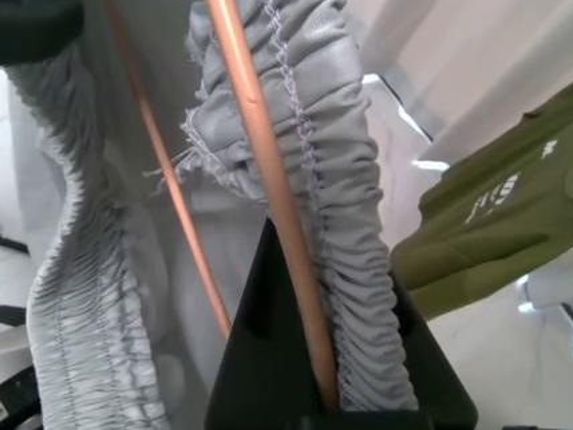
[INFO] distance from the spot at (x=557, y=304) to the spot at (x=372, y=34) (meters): 1.0
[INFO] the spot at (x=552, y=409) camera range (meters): 1.3
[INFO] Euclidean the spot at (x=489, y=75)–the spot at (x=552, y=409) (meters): 1.0
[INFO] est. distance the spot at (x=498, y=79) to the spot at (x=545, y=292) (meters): 0.7
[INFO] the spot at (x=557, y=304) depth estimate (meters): 1.3
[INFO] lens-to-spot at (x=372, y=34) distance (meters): 1.4
